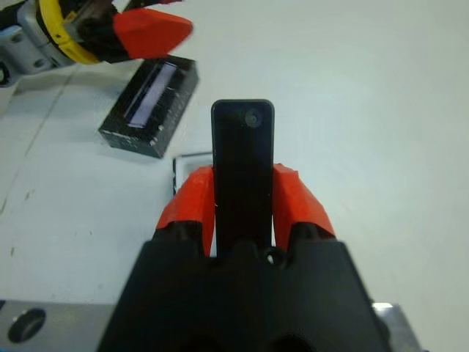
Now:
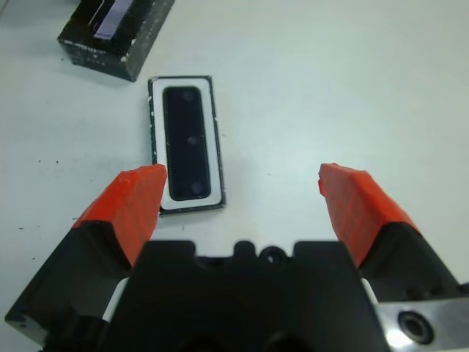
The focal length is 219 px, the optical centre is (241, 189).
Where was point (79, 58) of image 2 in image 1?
[116, 143]
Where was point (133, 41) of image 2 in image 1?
[160, 127]
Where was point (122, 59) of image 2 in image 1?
[151, 143]
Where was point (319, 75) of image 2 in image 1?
[328, 136]
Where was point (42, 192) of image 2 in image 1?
[76, 264]
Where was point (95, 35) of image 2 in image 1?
[129, 124]
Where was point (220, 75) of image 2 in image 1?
hidden
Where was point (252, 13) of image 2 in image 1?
[262, 90]
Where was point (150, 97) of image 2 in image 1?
[174, 173]
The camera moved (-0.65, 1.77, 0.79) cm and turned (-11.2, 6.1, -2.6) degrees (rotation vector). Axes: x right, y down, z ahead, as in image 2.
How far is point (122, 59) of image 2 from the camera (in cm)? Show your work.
Match in image 1: (151, 143)
Lens distortion: small
Without the rotation = (151, 143) rotated by (11.2, -6.1, 2.6) degrees = (119, 87)
Disparity in y = 87 - 59 = 28 px
Pixels from centre = 87 - 189 = -102 px
Depth = (focal length × move down - pixels from centre × move ahead) / disparity = (219 × 1.77 - (-102) × 0.79) / 28 = (387.63 - (-80.58)) / 28 = 468.21 / 28 = 16.7 cm
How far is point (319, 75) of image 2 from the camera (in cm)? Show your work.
Match in image 1: (328, 136)
Lens distortion: small
Without the rotation = (328, 136) rotated by (11.2, -6.1, 2.6) degrees = (310, 95)
Disparity in y = 95 - 75 = 20 px
Pixels from centre = 95 - 189 = -94 px
Depth = (focal length × move down - pixels from centre × move ahead) / disparity = (219 × 1.77 - (-94) × 0.79) / 20 = (387.63 - (-74.26)) / 20 = 461.89 / 20 = 23.1 cm
